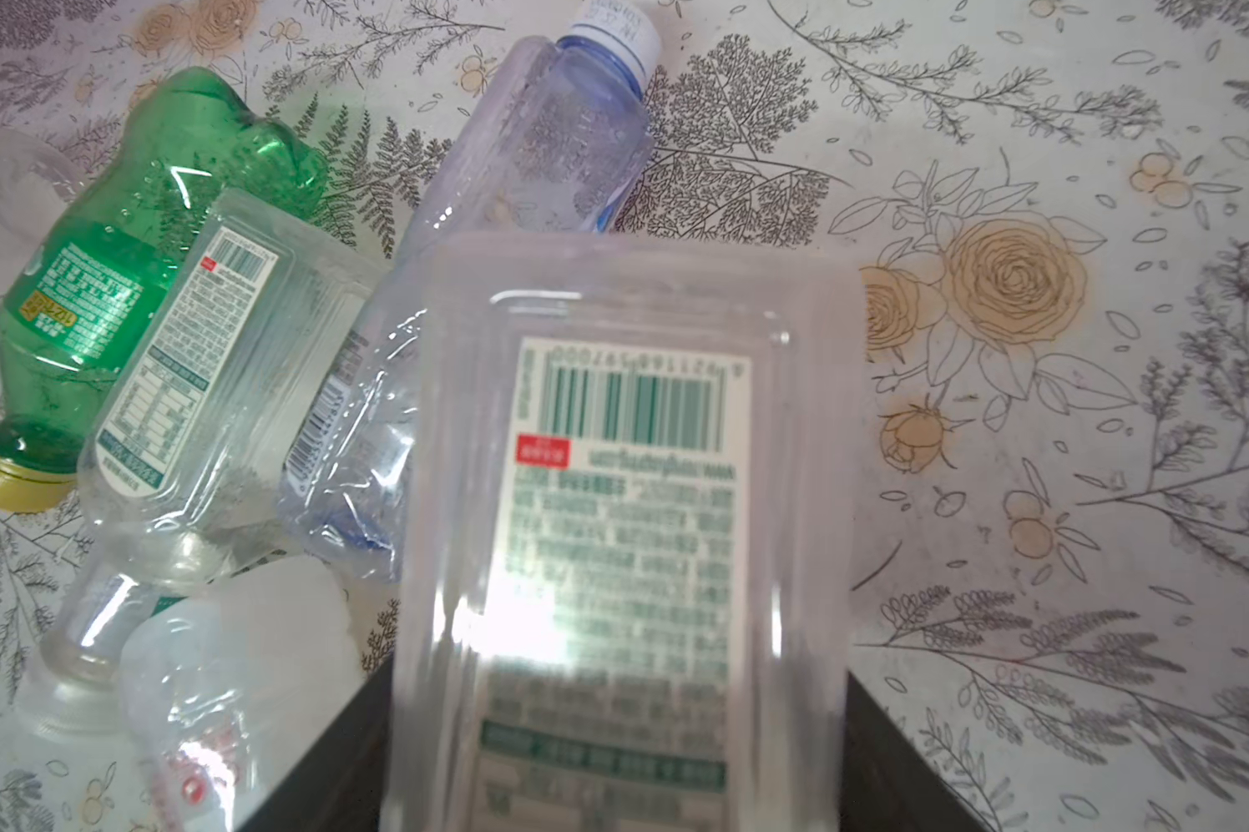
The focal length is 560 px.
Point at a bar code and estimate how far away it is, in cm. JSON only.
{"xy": [634, 408], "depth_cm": 6.0}
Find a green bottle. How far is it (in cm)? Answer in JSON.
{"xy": [73, 314], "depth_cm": 18.3}
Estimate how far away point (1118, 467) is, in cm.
15.8
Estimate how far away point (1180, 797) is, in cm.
14.0
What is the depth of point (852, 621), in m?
0.164
